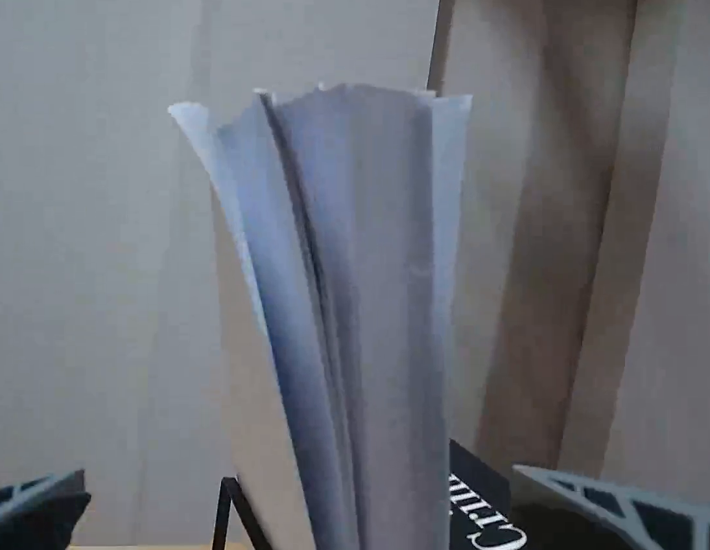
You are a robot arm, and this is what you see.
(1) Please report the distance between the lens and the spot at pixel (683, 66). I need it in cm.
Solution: About 177.4 centimetres
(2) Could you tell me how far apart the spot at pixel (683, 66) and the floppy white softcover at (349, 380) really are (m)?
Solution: About 1.980 metres
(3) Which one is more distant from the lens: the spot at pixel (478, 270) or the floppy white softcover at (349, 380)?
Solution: The spot at pixel (478, 270)
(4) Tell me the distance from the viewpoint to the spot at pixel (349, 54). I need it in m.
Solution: About 1.362 metres
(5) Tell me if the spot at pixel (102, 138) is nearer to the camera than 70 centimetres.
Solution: No
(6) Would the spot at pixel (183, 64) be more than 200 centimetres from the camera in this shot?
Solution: No
